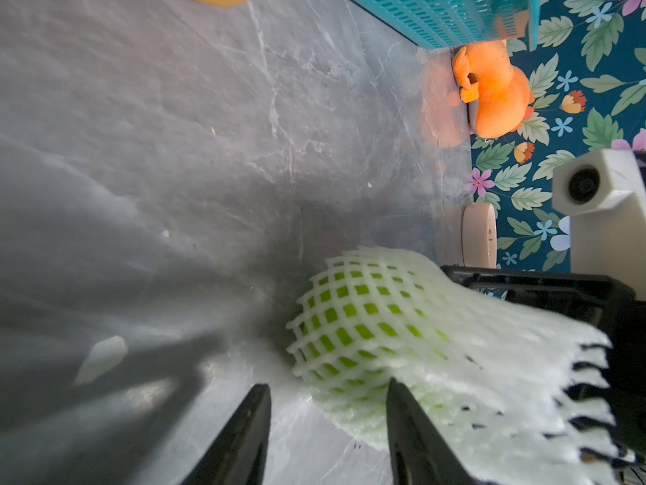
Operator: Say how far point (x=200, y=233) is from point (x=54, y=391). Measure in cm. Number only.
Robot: 5.5
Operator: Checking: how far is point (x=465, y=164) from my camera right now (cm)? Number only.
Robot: 50.8
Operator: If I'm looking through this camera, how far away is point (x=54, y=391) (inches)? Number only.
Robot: 2.8
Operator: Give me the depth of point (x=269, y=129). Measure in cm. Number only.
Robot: 13.1
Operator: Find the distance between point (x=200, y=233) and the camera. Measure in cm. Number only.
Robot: 10.3
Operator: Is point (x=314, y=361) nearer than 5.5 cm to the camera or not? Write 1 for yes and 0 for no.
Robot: 0
